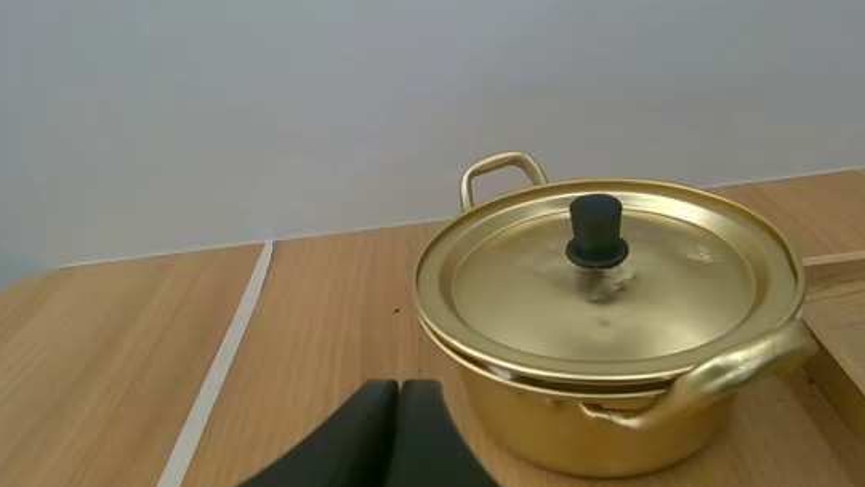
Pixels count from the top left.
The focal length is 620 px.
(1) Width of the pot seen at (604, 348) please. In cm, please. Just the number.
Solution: 15.6
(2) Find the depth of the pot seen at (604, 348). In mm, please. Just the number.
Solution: 233
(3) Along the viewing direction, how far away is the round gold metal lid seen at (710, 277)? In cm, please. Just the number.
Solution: 26.6
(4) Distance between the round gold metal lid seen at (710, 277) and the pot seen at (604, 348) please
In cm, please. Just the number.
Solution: 6.7
